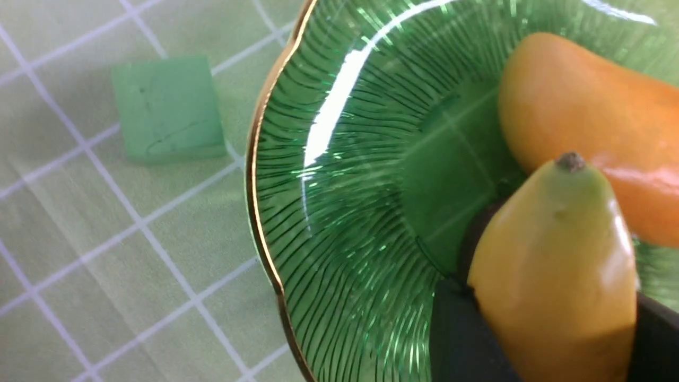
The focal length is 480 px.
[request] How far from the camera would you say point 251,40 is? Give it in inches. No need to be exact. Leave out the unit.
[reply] 9
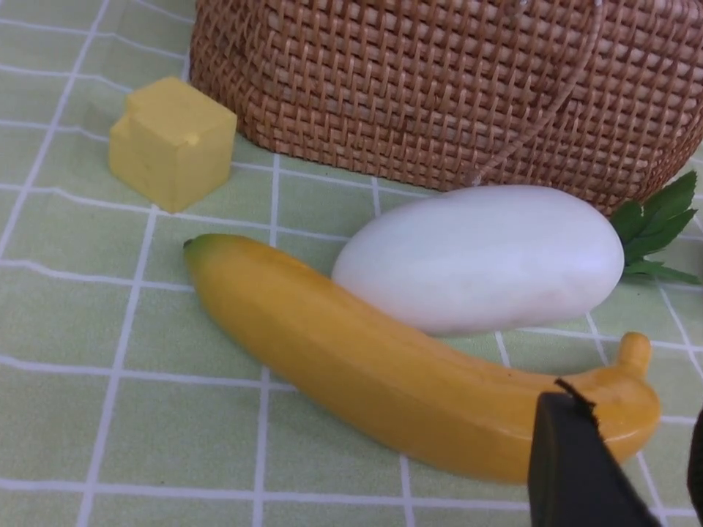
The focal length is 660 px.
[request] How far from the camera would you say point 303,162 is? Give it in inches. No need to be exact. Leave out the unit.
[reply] 13
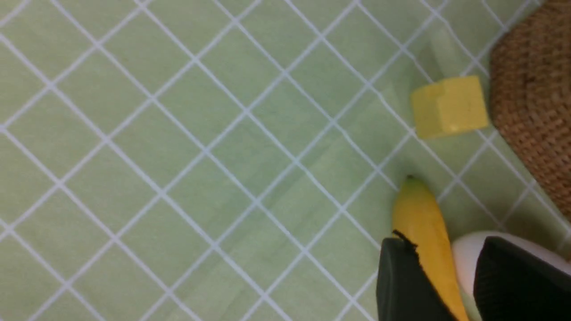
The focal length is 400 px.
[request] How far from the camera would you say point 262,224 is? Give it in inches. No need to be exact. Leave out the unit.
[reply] 11
